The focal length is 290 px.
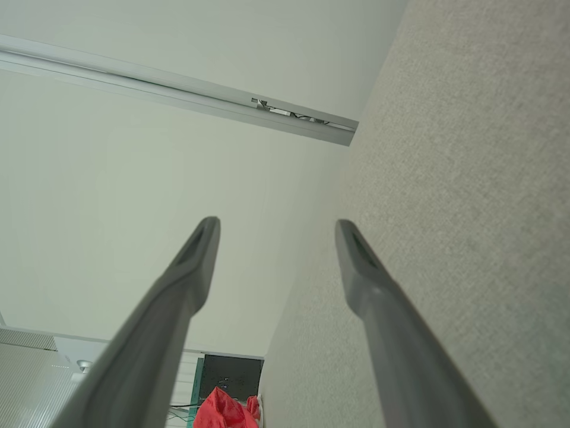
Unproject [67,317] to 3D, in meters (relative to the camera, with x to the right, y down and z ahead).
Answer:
(-0.800, 0.381, 1.041)

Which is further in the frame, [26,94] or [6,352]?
[6,352]

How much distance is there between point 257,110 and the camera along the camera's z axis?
652 mm

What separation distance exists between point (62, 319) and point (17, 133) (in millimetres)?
728

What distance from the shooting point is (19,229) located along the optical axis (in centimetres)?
80.4

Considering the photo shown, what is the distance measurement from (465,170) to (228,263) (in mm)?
806

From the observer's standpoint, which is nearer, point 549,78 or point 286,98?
point 549,78

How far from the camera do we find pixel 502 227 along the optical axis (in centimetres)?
15.0

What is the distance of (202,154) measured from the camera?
0.699m

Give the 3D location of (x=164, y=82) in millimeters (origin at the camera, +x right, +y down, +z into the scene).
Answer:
(-255, -279, 604)

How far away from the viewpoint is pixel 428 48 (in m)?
0.246

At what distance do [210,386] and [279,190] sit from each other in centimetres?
194.7

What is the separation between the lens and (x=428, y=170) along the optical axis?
0.214 m

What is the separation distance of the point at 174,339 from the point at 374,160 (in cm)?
27.4

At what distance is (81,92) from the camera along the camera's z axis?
60.4 centimetres

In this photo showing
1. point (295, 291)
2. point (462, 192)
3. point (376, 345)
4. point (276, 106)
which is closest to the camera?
point (376, 345)

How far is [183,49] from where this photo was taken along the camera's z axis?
568 mm

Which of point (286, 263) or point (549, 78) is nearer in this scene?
point (549, 78)

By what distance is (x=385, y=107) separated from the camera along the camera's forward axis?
31.0 cm

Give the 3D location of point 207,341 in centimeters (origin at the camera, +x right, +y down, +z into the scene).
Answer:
(-30.9, 50.8, 115.8)

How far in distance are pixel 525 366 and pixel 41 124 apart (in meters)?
0.882

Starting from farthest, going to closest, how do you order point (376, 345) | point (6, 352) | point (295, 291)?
point (6, 352)
point (295, 291)
point (376, 345)

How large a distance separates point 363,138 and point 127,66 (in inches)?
20.45
